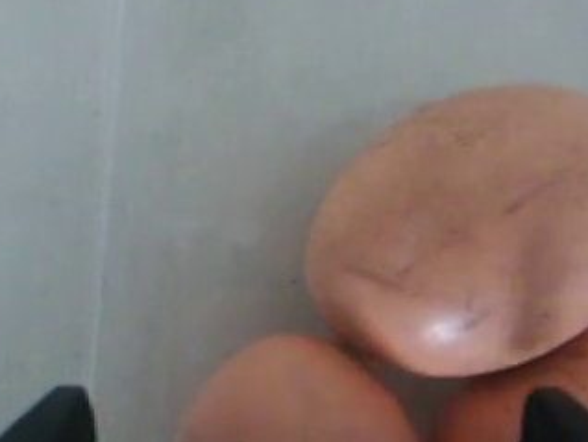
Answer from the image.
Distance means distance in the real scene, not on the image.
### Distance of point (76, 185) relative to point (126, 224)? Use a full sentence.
The 3D distance between point (126, 224) and point (76, 185) comes to 1.1 centimetres.

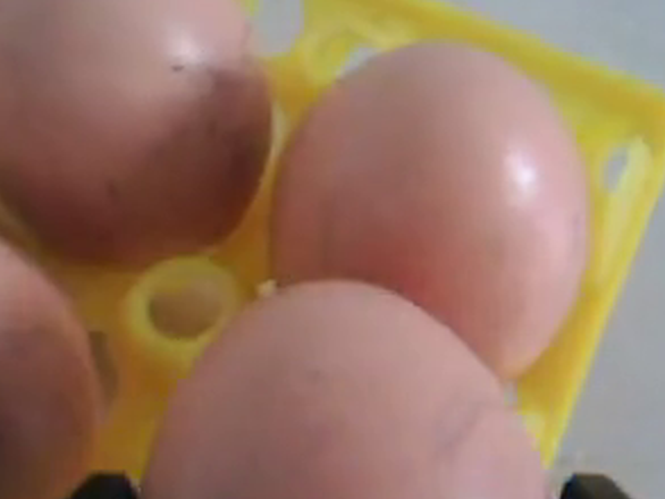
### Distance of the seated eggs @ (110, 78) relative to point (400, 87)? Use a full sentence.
The 3D distance between point (400, 87) and the seated eggs @ (110, 78) comes to 3.5 centimetres.

